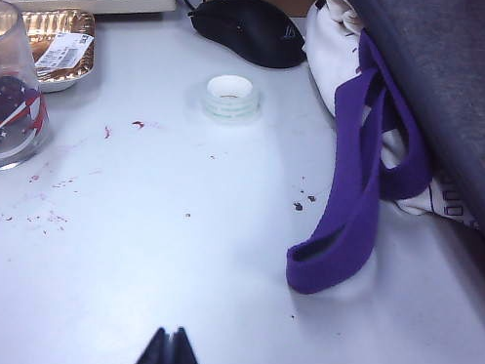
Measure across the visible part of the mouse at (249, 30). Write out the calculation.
Physical size ≈ 5.7 cm
Edges: (236, 54), (266, 1)
Size in pixels = sqrt((266 - 236)^2 + (54 - 1)^2) = 61 px
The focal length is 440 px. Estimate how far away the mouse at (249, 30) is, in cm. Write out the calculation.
Depth = focal length * physical size / size in pixels = 440 * 5.7 / 61 = 41.1 cm
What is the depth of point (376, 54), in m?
0.29
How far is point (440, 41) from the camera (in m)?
0.27
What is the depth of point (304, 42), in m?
0.41
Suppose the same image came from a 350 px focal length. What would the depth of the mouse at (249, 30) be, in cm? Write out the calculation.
Depth = focal length * physical size / size in pixels = 350 * 5.7 / 61 = 32.7 cm
